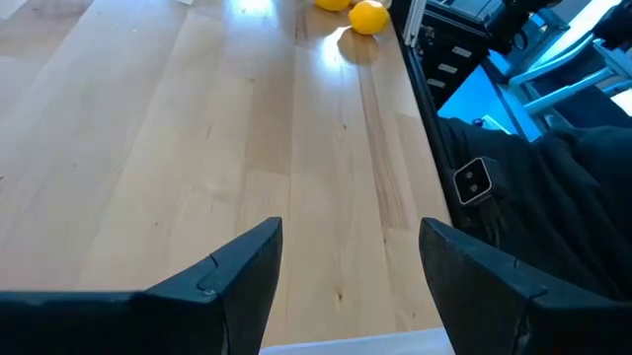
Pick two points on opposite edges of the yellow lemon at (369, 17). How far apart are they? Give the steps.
Actual size ≈ 6.3 cm
Opposite edges: (349, 17), (388, 17)
Size in pixels = 388 - 349 = 39 px
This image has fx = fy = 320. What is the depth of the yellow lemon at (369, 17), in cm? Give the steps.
Distance = focal length · actual size / size in pixels = 320 · 6.3 / 39 = 51.7 cm
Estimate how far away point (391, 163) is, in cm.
37.6
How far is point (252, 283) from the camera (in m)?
0.078
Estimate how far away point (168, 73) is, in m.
0.334
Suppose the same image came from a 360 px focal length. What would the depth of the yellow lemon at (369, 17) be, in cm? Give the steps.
Distance = focal length · actual size / size in pixels = 360 · 6.3 / 39 = 58.2 cm
